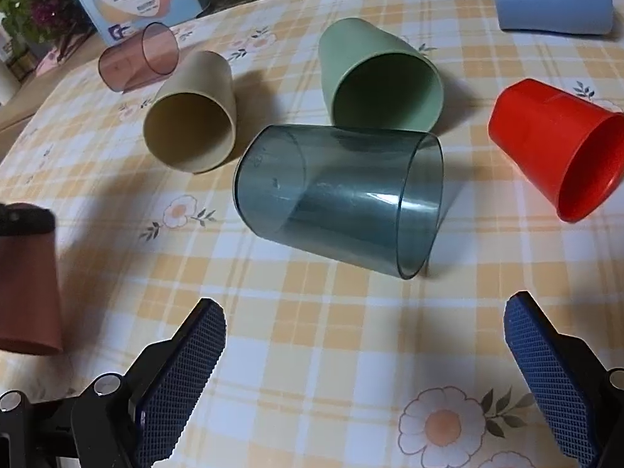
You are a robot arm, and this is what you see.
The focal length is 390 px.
Operator: Poking the teal cup at pixel column 355, row 197 so it drifts away from the beige cup at pixel column 191, row 114: left or right side, as the camera sees it?
Robot: Left
Operator: Which way should the wrist shift in the image, left or right, to go from hovering above the teal cup at pixel column 355, row 197 to hovering above the beige cup at pixel column 191, row 114?
Robot: Left
